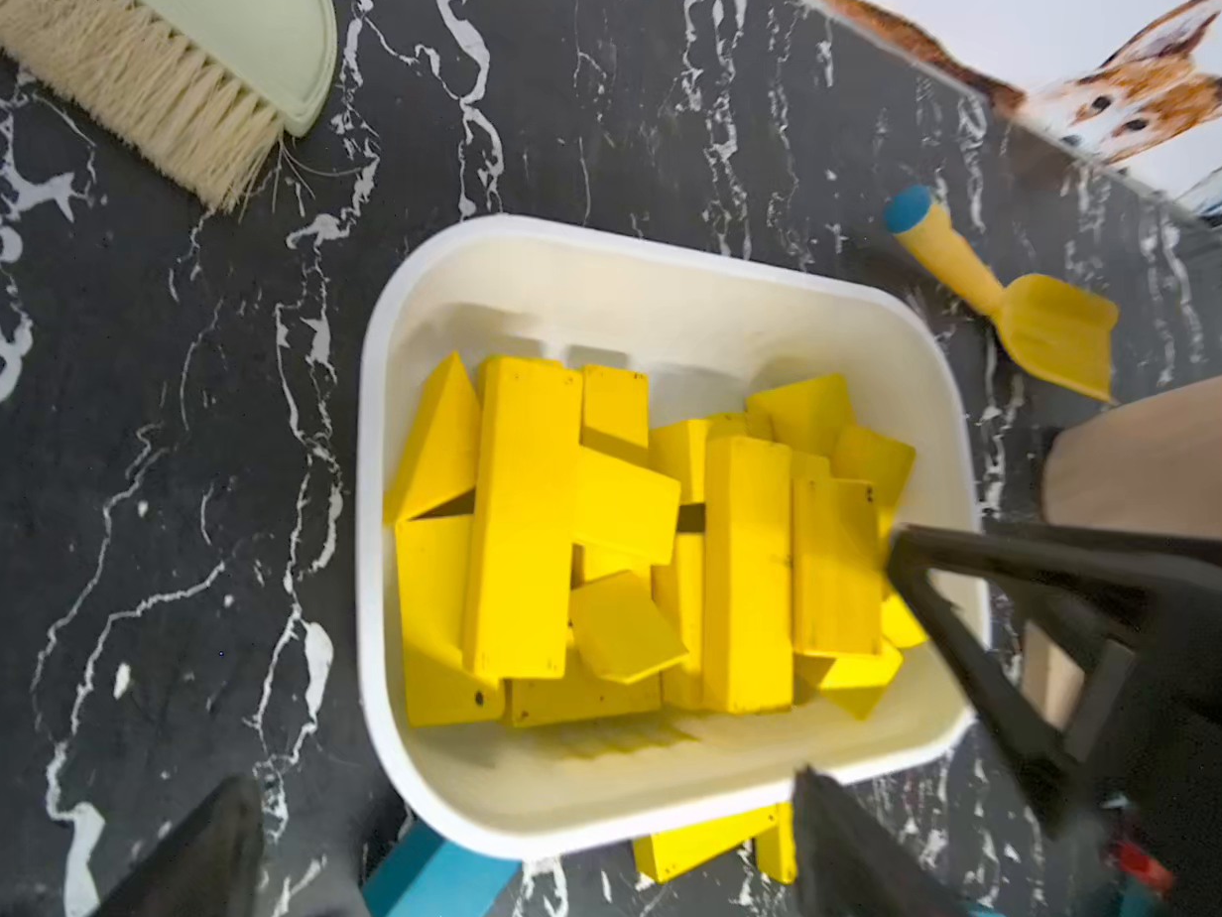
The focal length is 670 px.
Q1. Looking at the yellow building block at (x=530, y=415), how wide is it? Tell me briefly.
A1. Measured across, the yellow building block at (x=530, y=415) comes to 32 mm.

